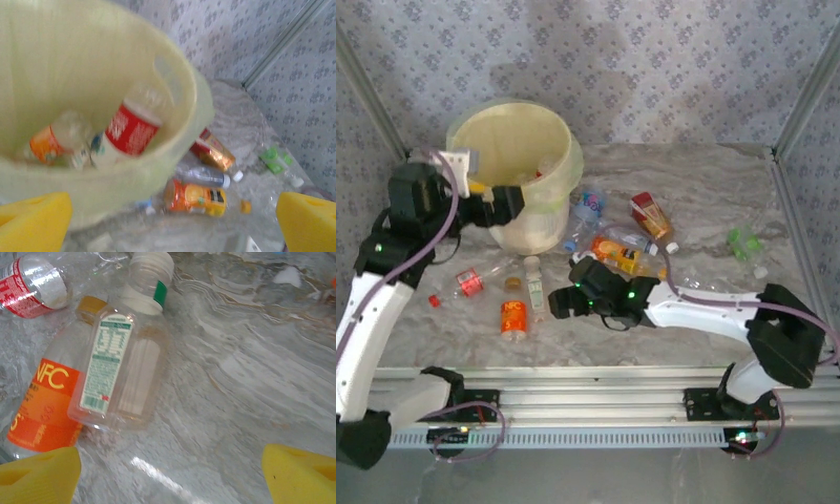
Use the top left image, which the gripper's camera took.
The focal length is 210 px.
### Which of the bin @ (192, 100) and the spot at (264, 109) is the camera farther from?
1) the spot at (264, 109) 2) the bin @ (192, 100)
1)

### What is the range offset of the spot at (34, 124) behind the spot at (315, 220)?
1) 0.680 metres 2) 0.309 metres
2)

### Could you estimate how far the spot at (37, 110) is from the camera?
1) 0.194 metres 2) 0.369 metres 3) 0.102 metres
2)

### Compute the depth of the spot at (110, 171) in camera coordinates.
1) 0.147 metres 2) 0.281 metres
1)

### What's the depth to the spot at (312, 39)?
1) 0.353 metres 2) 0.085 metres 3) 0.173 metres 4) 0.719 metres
4)

